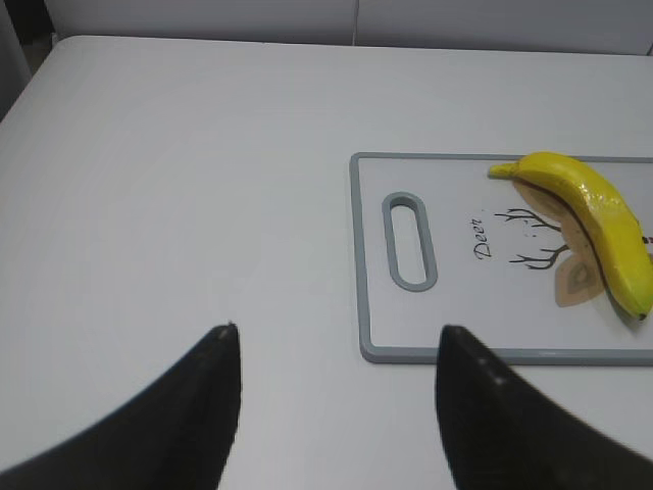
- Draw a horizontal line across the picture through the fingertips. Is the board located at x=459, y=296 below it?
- No.
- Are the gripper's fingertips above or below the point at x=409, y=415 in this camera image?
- Above.
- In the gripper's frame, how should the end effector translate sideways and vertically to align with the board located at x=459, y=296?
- 0.102 m to the right; 0.120 m down.
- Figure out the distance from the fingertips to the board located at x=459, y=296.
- 0.306 m.
